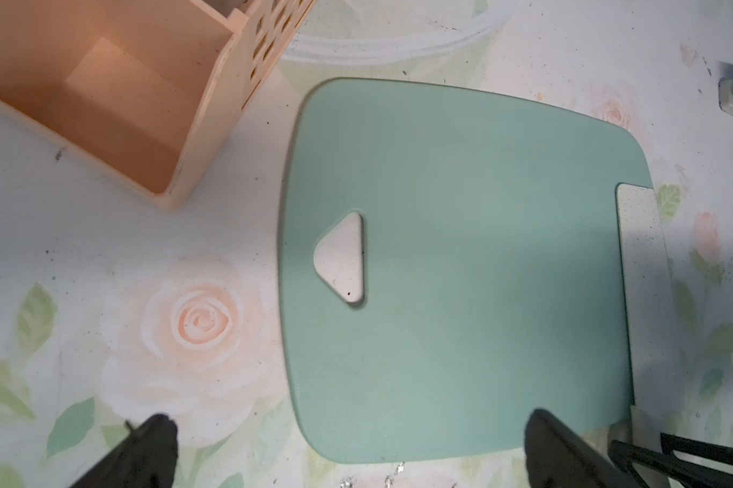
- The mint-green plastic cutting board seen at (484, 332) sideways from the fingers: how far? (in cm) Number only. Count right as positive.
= +9.5
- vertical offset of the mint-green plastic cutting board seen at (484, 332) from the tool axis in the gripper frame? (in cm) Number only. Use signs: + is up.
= -10.8
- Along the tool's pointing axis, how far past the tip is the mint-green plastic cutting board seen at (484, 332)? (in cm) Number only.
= 13.0
